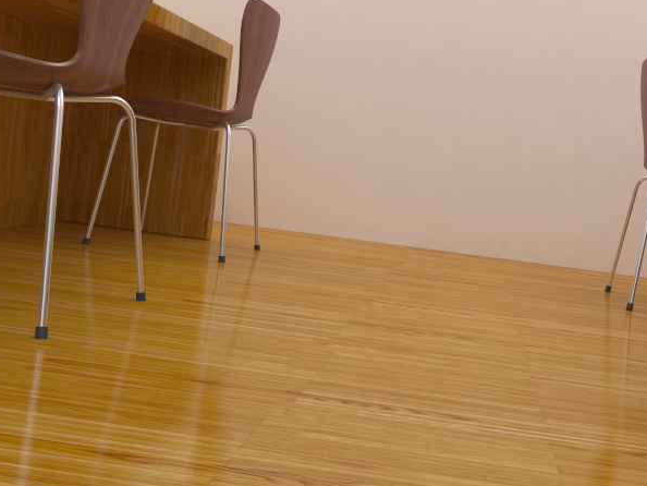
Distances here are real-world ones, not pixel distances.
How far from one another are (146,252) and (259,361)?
1197 millimetres

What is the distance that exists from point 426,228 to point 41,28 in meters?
1.59

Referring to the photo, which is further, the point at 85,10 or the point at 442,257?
the point at 442,257

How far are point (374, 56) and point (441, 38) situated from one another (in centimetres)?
26

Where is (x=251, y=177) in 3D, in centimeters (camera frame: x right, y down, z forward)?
(-28, -26, 376)

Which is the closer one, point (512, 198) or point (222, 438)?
point (222, 438)

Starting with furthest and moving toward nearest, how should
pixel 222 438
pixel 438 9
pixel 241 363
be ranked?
pixel 438 9 → pixel 241 363 → pixel 222 438

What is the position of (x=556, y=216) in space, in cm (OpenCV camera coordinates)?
(88, -10, 359)

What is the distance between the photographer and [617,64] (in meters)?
3.52

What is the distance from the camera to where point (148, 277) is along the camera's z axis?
82.6 inches

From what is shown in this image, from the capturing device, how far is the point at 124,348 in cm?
139

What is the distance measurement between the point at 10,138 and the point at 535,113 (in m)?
1.88

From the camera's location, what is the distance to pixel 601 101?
3.53m

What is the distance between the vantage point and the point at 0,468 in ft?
2.85

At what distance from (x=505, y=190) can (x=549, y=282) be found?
737 mm

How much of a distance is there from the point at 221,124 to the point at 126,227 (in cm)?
63

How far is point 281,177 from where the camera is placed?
374cm

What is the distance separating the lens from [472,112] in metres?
3.61

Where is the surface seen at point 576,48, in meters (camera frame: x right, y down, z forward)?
(0.95, -0.73, 3.54)

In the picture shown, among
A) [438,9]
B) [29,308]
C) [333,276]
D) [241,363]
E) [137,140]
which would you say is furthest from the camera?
[438,9]

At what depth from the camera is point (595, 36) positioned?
352 cm

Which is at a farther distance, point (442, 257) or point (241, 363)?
point (442, 257)

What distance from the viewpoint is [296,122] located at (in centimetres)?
372
